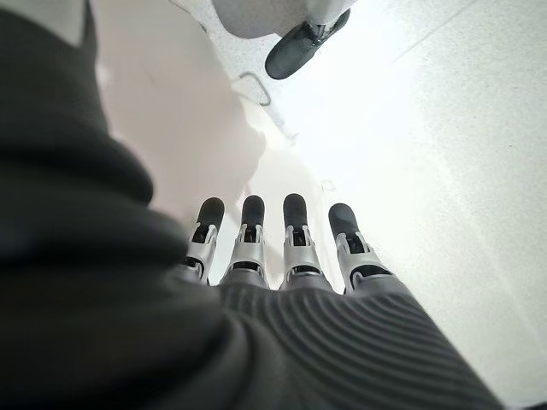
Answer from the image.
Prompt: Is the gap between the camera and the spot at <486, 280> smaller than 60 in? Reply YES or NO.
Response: YES

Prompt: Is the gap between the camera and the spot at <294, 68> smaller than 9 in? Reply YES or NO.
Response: NO

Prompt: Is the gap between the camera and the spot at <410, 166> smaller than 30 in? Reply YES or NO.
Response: YES

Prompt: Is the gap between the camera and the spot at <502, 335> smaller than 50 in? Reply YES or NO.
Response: YES

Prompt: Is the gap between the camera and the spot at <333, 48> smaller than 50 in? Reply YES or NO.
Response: YES

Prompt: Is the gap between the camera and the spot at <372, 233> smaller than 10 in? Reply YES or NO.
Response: NO

